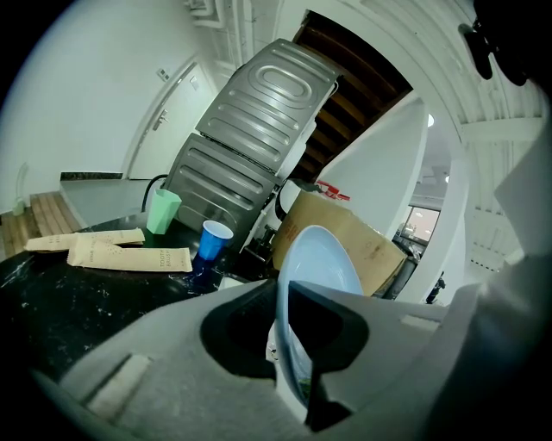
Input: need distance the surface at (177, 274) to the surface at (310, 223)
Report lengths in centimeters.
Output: 50.6 cm.
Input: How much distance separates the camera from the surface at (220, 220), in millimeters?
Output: 612 mm.
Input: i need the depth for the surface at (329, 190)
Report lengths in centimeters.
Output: 69.0 cm.
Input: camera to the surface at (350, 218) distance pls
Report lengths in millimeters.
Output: 405 mm.
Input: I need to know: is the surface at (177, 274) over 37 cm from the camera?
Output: No.
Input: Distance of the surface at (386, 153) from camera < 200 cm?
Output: Yes.
